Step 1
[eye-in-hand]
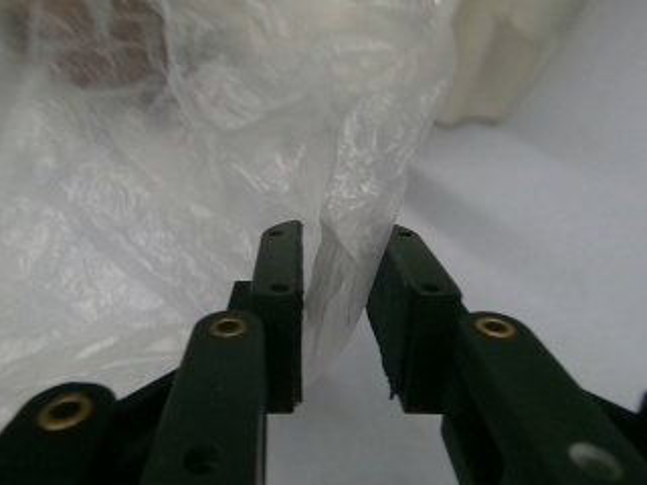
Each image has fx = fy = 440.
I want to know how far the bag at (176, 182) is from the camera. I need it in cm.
about 16.2cm
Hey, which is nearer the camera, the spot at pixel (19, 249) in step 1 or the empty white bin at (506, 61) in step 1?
the spot at pixel (19, 249) in step 1
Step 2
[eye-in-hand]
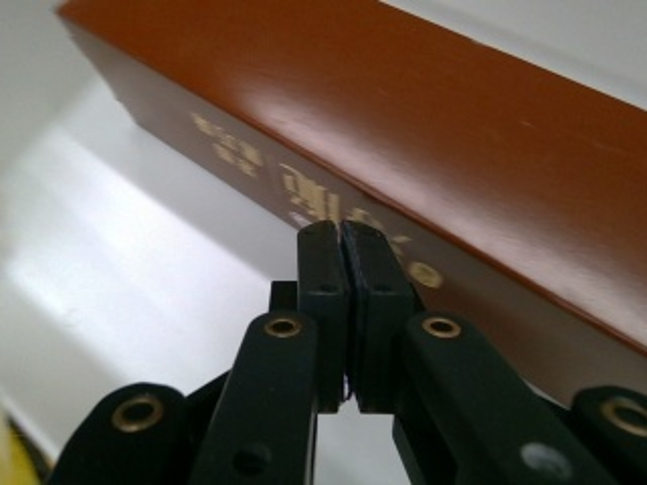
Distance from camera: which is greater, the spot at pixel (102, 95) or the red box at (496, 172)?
the spot at pixel (102, 95)
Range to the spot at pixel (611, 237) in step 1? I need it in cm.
about 15.3cm
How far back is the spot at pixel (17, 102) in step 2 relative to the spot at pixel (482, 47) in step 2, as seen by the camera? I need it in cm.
about 4.9cm
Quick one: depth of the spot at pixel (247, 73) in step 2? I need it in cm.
about 11.3cm
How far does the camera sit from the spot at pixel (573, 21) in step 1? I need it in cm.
about 20.5cm
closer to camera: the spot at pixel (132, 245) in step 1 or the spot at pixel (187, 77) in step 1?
the spot at pixel (132, 245) in step 1
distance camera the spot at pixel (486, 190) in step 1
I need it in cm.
about 16.2cm
